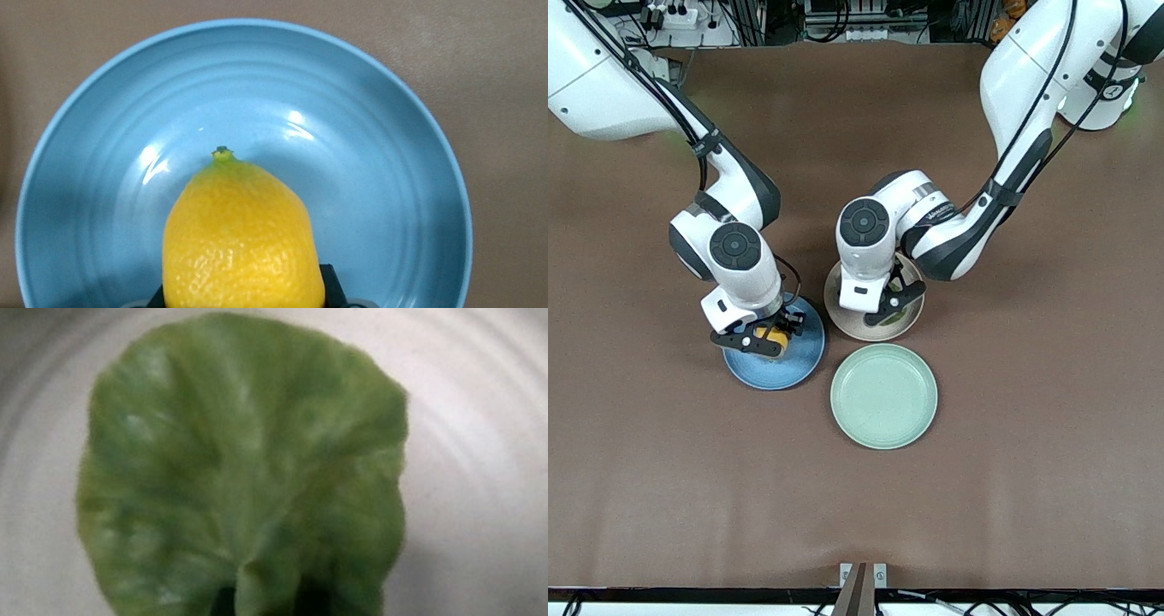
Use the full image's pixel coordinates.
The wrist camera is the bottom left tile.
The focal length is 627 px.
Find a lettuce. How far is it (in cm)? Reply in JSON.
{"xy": [244, 484], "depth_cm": 12.9}
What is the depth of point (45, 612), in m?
0.17
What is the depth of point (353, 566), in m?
0.14
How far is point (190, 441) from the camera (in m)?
0.13
